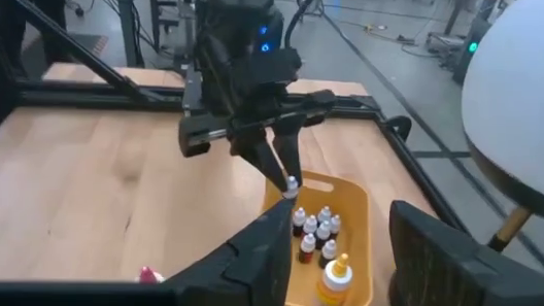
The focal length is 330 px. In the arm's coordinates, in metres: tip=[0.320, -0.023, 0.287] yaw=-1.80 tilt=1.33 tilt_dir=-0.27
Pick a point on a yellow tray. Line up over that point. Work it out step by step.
Yellow tray: at (326, 191)
Spot straight below the gripper: below the image
Offset right in the image ≈ 0.059 m
Offset up in the image ≈ 0.322 m
Image right, in the arm's axes = (cos(yaw), sin(yaw)) = (cos(-1.80), sin(-1.80)) = (-0.227, -0.974)
Image up, in the arm's axes = (-sin(yaw), cos(yaw)) = (0.974, -0.227)
Move = offset right × image right + offset up × image up = 0.059 × (-0.227, -0.974) + 0.322 × (0.974, -0.227) = (0.300, -0.131) m
Goal = tip + move = (0.320, -0.023) + (0.300, -0.131) = (0.620, -0.154) m
Length of the move = √(0.300² + (-0.131)²) = 0.327 m
Lined up before moving (within 0.02 m)? 0.327 ≥ 0.02, so no
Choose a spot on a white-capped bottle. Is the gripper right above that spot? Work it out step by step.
White-capped bottle: at (301, 215)
Spot straight below the gripper: below the image
Offset right in the image ≈ 0.022 m
Offset up in the image ≈ 0.257 m
Image right, in the arm's axes = (cos(yaw), sin(yaw)) = (cos(-1.80), sin(-1.80)) = (-0.227, -0.974)
Image up, in the arm's axes = (-sin(yaw), cos(yaw)) = (0.974, -0.227)
Move = offset right × image right + offset up × image up = 0.022 × (-0.227, -0.974) + 0.257 × (0.974, -0.227) = (0.245, -0.080) m
Goal = tip + move = (0.320, -0.023) + (0.245, -0.080) = (0.565, -0.103) m
Length of the move = √(0.245² + (-0.080)²) = 0.258 m
Lined up (within 0.02 m)? 0.258 ≥ 0.02, so no
